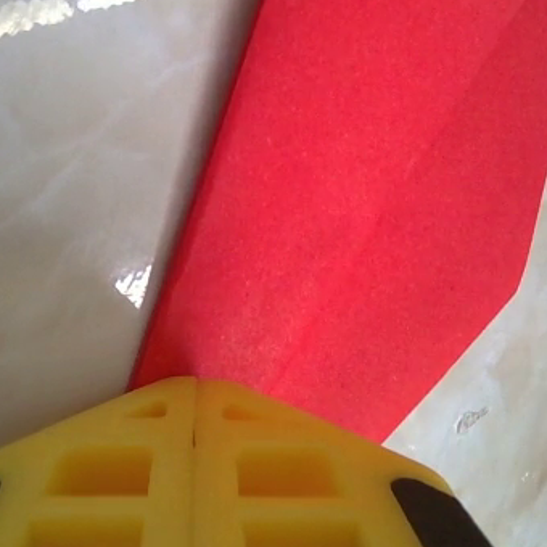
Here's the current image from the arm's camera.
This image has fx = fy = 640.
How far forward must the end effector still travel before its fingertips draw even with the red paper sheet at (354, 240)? 2.1 centimetres
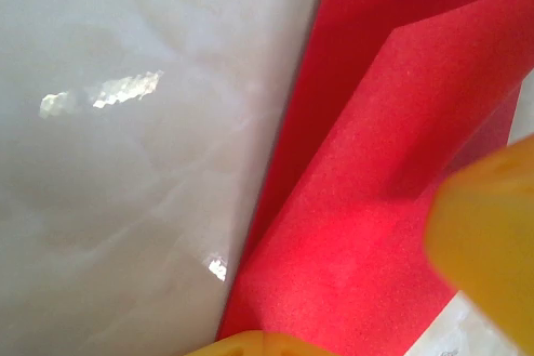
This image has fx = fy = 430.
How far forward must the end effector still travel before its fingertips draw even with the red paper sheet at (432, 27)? 3.8 centimetres
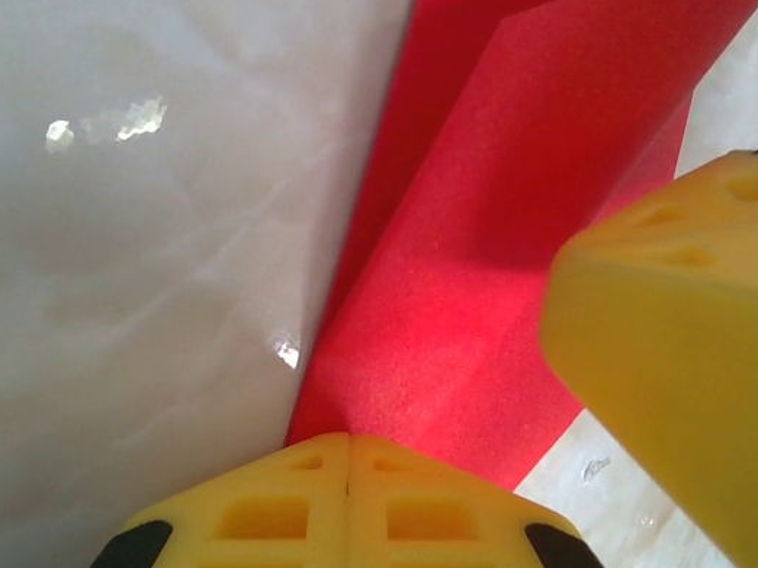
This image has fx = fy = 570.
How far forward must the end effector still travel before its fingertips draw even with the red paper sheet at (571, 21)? 3.8 centimetres
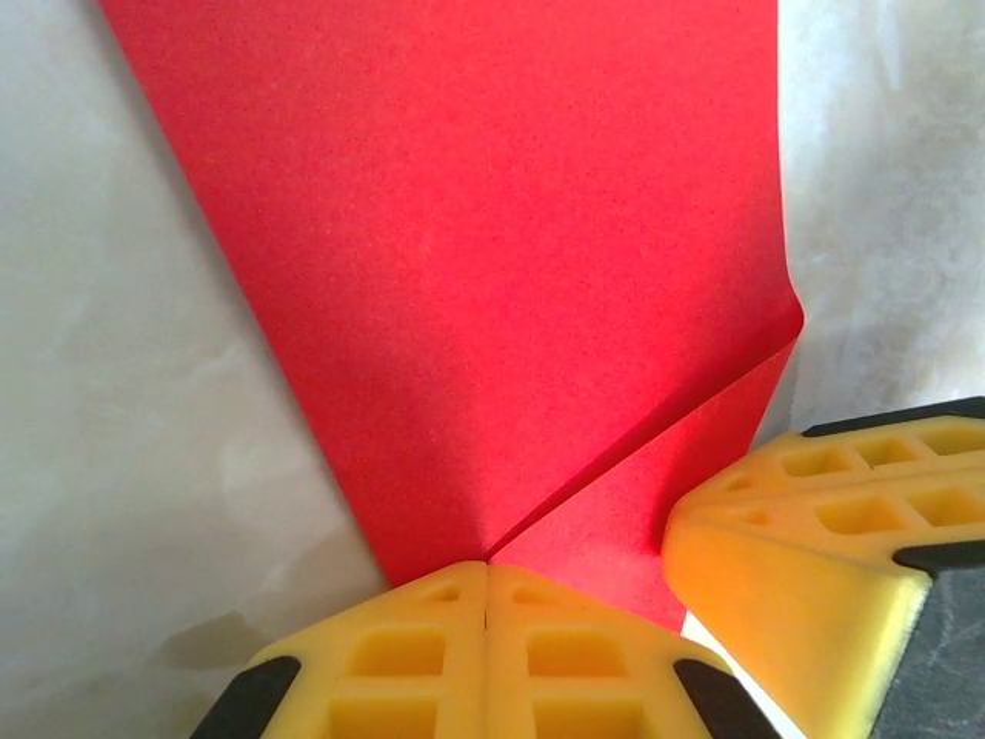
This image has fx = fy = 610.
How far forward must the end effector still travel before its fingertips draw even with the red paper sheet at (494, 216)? 1.0 centimetres
